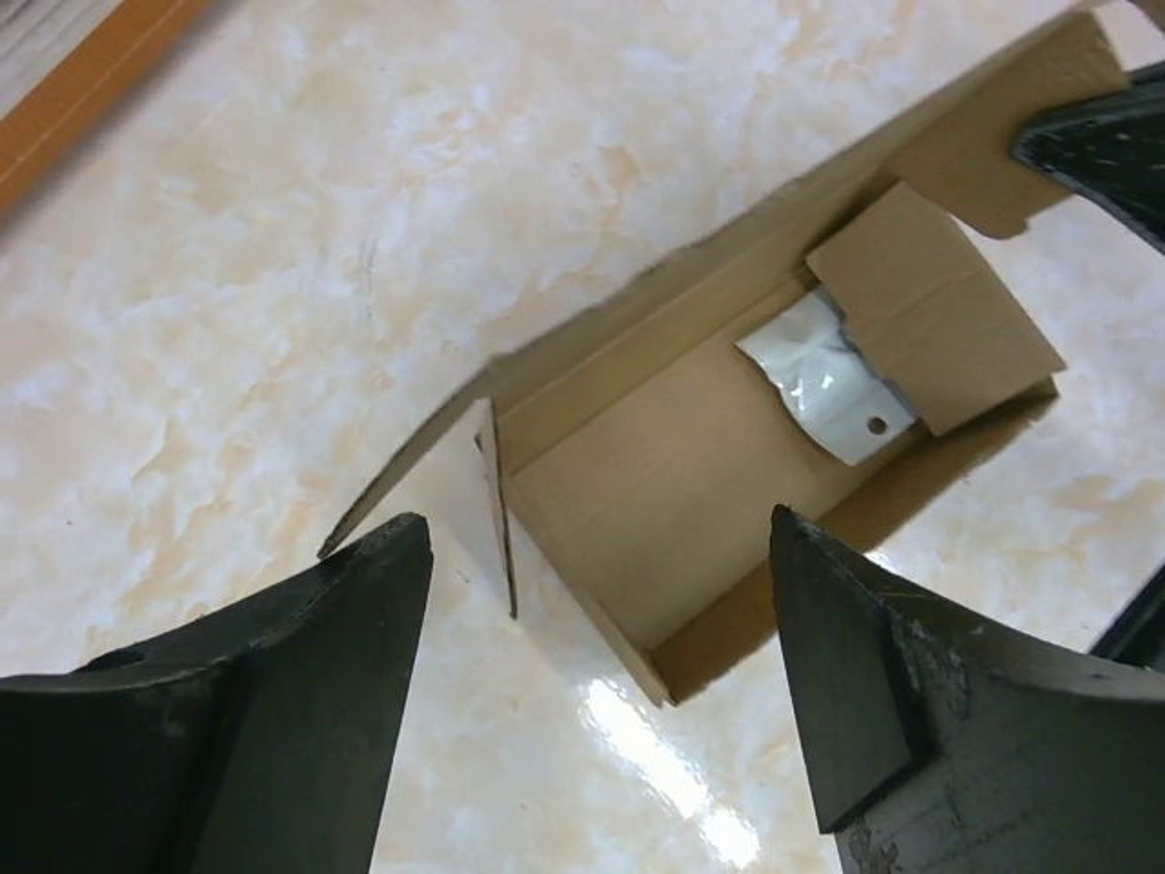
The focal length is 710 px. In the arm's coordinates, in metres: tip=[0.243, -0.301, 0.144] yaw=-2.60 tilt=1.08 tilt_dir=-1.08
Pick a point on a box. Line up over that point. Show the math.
Box: at (641, 447)
Going straight down, the gripper lands at: (573, 557)
Error right in the picture ≈ 0.027 m
Error up in the picture ≈ 0.043 m
Picture right, in the arm's axes = (cos(yaw), sin(yaw)) = (cos(-2.60), sin(-2.60)) = (-0.857, -0.516)
Picture up, in the arm's axes = (-sin(yaw), cos(yaw)) = (0.516, -0.857)
Move = error right * picture right + error up * picture up = 0.027 * (-0.857, -0.516) + 0.043 * (0.516, -0.857) = (-0.001, -0.051) m
New position = tip + move = (0.243, -0.301) + (-0.001, -0.051) = (0.242, -0.352) m
Distance to move = sqrt((-0.001)^2 + (-0.051)^2) = 0.051 m
Lined up already (within 0.02 m)? 0.051 >= 0.02, so no
